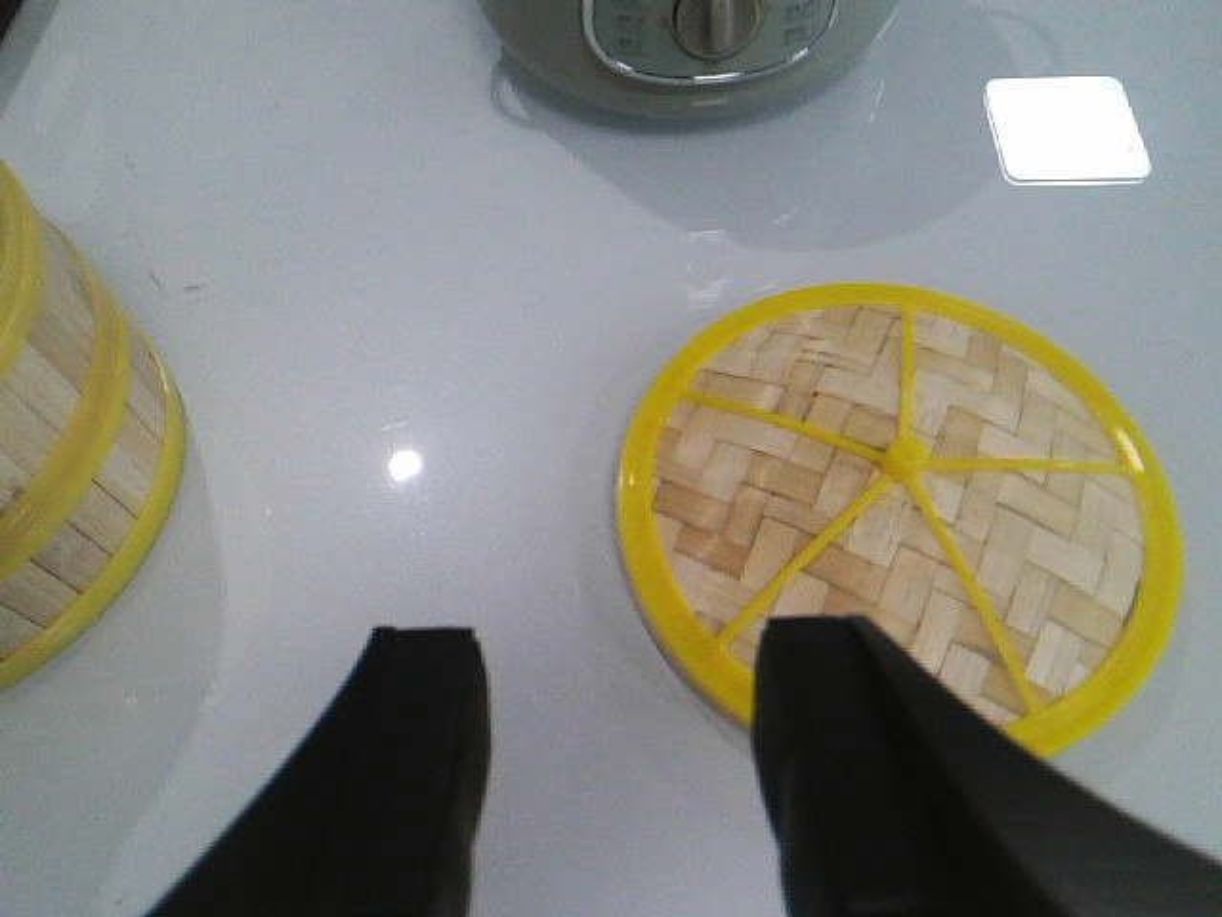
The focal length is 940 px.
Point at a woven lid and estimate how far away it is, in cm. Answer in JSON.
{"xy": [884, 453], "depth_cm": 37.0}
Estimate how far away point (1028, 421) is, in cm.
38.7
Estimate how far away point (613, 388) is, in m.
0.440
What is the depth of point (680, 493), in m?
0.384
